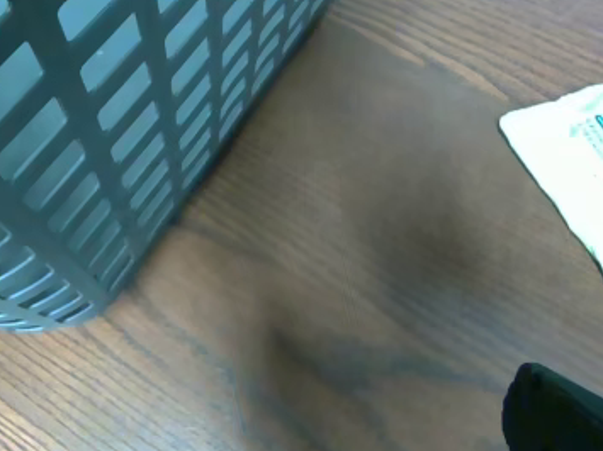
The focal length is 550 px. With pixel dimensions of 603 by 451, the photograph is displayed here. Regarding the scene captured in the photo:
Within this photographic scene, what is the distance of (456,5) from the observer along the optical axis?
41.8 cm

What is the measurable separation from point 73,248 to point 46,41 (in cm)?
9.9

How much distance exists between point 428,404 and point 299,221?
12.3cm

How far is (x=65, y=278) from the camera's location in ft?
0.702

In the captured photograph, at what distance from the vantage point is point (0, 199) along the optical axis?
14.5 cm

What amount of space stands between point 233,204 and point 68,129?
188 mm

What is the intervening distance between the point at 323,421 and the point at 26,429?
0.157m

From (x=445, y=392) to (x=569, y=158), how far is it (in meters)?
0.170

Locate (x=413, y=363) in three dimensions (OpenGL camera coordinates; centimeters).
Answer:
(5.9, -7.5, -31.2)

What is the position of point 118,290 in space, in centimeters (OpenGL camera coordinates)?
(-9.8, -3.5, -28.7)

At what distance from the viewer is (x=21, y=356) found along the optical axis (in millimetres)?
296

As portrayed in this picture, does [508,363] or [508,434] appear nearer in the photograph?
[508,434]

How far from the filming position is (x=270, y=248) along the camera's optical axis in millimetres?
332

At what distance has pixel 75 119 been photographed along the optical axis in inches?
6.13

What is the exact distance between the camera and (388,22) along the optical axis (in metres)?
0.407

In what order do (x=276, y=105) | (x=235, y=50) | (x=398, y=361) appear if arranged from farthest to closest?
(x=276, y=105) → (x=398, y=361) → (x=235, y=50)

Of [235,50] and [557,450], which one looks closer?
[557,450]

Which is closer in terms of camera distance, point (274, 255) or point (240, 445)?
point (240, 445)

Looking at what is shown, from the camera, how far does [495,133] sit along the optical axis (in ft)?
1.225

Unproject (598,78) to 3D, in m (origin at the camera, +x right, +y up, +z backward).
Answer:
(0.202, 0.101, -0.397)

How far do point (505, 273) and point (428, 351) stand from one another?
0.066 meters

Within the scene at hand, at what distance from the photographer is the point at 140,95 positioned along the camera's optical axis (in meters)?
0.185

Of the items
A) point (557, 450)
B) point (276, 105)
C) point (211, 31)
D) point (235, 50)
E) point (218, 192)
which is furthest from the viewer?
point (276, 105)
